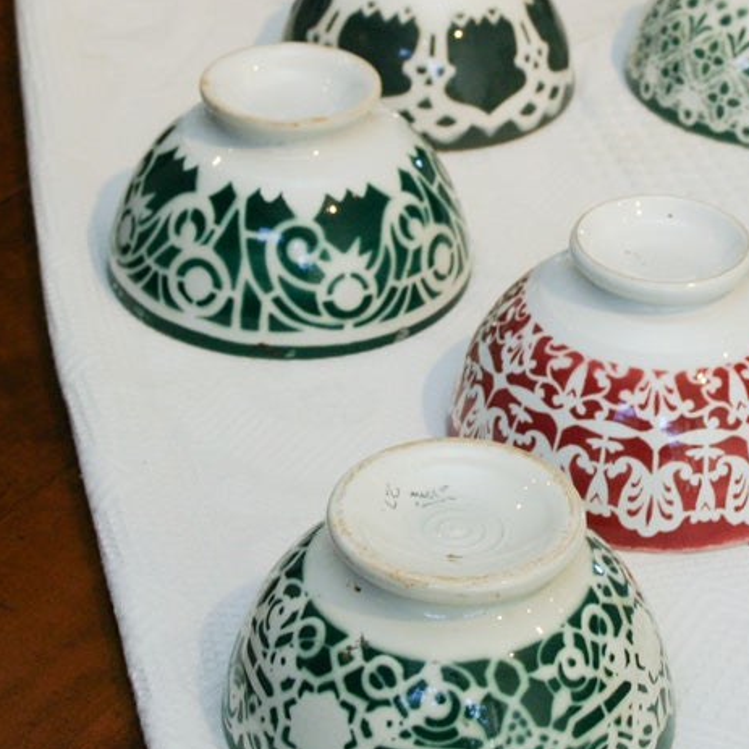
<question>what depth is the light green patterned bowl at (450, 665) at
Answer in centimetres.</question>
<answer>88.0 cm</answer>
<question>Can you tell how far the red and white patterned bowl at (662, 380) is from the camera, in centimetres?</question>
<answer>101.9 cm</answer>
